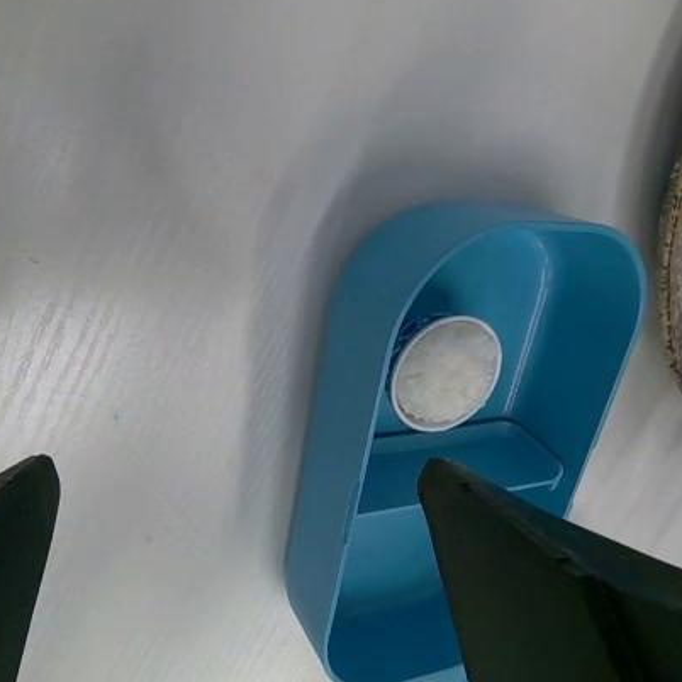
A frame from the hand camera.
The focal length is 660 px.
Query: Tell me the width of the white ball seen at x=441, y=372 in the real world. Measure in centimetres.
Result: Looks like 4.2 centimetres.
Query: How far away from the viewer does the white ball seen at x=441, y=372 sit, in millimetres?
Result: I'd say 218 millimetres.
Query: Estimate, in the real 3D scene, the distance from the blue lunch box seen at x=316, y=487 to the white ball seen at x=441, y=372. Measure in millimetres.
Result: Best guess: 59 millimetres.
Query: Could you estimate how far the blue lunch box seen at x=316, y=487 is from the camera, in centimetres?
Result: Approximately 23.5 centimetres.
